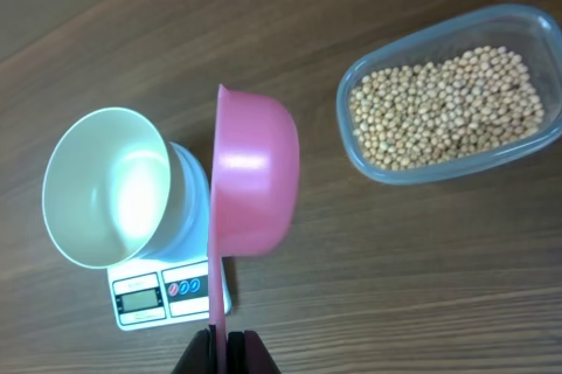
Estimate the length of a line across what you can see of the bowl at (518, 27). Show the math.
True size ≈ 12.2 cm
Edge pixels: (434, 25), (482, 170)
Apparent size = √((482 - 434)² + (170 - 25)²) = 153 px
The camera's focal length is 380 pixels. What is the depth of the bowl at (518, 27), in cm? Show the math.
Depth = focal length · true size / apparent size = 380 · 12.2 / 153 = 30.3 cm
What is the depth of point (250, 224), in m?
0.14
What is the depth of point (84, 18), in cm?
58.4
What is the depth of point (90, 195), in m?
0.45
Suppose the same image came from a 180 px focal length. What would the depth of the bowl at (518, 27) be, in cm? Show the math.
Depth = focal length · true size / apparent size = 180 · 12.2 / 153 = 14.4 cm
